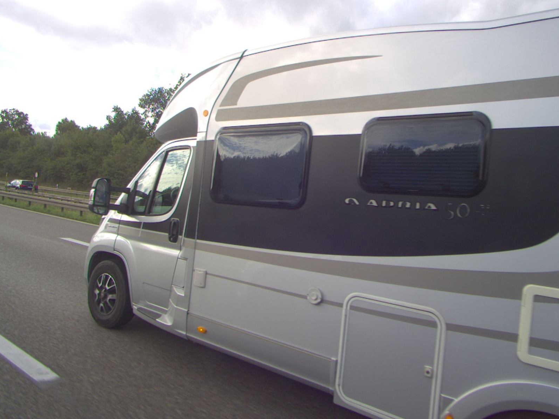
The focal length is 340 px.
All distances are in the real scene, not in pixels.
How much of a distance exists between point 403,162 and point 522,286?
0.91 metres

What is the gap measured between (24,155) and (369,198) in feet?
245

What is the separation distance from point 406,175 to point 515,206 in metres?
0.59

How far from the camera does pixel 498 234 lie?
1.78 m

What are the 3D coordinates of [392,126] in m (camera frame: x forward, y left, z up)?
(2.13, -0.70, 0.50)

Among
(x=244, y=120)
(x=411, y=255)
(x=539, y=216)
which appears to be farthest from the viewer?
(x=244, y=120)

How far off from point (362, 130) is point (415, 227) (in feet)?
2.35

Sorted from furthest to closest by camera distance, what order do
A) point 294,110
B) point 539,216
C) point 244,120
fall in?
point 244,120
point 294,110
point 539,216

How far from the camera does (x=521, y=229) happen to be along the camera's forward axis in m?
1.75

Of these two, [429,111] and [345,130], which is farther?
[345,130]

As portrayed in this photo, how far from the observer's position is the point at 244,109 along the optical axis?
2.86 metres

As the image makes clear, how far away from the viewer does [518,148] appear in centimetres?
183

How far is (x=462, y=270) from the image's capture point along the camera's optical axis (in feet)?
6.01

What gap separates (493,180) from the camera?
6.19 ft

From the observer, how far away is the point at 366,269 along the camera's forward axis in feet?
7.11

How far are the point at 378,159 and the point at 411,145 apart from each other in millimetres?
224

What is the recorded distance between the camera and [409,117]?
210 centimetres

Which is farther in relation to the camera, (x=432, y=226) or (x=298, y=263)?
(x=298, y=263)

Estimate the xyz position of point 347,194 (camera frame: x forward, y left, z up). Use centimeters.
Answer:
(229, -46, 10)

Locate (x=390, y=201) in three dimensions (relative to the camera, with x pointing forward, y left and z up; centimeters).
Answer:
(216, -71, 5)

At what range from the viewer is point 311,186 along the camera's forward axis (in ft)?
8.43

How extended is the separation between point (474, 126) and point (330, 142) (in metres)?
0.93

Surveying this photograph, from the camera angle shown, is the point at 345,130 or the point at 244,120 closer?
the point at 345,130
